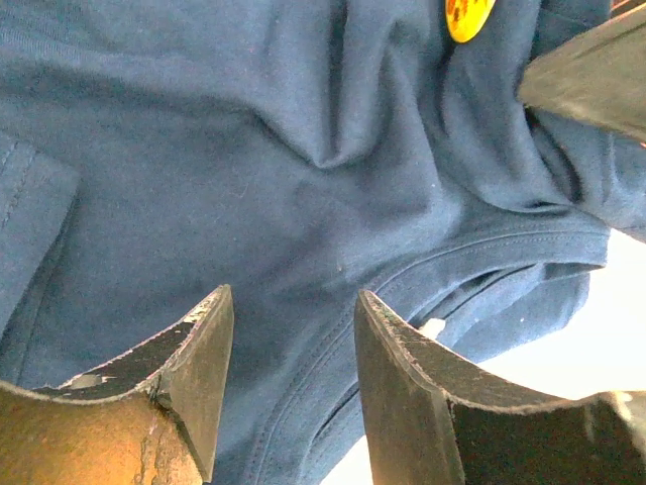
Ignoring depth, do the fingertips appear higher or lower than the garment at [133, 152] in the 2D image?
lower
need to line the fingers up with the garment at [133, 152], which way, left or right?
left
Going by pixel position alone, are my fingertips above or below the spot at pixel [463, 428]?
above
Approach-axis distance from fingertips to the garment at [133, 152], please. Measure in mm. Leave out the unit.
40
